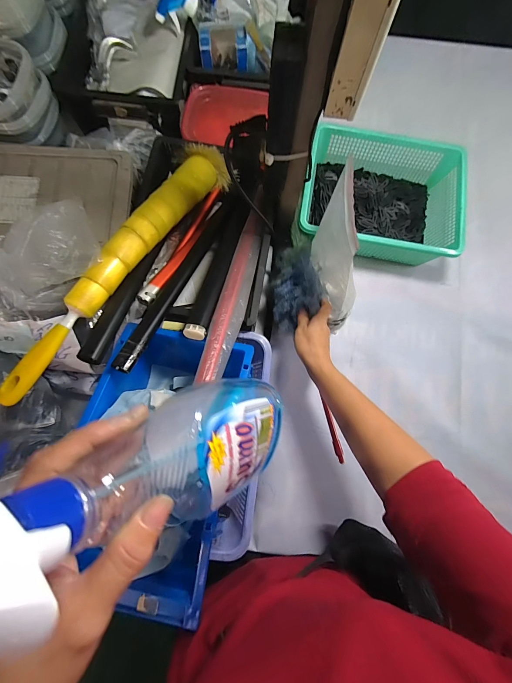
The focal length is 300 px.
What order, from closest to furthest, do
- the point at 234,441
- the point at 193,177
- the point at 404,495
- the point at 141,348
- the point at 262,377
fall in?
the point at 234,441, the point at 404,495, the point at 141,348, the point at 262,377, the point at 193,177

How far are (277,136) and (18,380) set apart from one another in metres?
0.454

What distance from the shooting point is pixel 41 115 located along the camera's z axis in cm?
58.0

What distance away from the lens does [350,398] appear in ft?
1.307

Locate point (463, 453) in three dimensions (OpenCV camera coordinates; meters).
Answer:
(0.388, 0.210, 0.559)

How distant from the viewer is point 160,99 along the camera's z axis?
1.955ft

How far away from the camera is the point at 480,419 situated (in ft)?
1.871

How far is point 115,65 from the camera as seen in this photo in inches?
24.48

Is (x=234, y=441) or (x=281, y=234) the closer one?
(x=234, y=441)

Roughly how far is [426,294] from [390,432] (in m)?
0.381

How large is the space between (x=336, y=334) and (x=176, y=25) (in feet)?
2.243

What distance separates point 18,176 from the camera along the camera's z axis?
1.740 ft

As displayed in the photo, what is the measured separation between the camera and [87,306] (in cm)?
42.7

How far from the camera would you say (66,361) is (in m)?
0.486

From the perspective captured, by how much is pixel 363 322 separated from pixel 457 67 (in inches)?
27.59

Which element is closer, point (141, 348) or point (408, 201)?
point (141, 348)

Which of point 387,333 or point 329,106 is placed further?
point 387,333

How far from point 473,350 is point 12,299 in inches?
31.19

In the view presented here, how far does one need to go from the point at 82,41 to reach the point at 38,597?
0.976m

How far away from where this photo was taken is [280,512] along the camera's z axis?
1.726ft

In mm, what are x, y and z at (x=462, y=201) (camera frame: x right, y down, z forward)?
(383, -259, 552)

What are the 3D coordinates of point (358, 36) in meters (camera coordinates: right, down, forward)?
(0.089, -0.262, 0.256)

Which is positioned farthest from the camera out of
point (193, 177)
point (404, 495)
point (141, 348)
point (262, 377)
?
point (193, 177)
